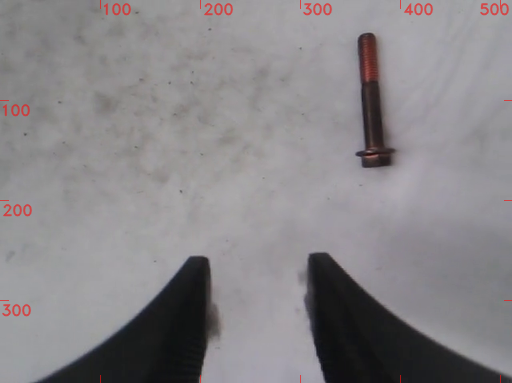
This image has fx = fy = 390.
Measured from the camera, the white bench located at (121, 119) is 26.7 cm away.
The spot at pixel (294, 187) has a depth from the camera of 23.7 cm.
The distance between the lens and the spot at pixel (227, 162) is 24.8 cm.
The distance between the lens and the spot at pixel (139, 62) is 26.1 cm.
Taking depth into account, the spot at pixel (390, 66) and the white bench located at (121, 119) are 17.4 cm apart.
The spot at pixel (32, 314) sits 29.4 cm from the camera.
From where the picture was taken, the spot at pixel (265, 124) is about 24.0 cm away.
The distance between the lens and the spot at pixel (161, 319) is 8.0 cm.
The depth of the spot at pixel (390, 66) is 22.0 cm.
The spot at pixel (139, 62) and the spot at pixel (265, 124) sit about 9.6 cm from each other.
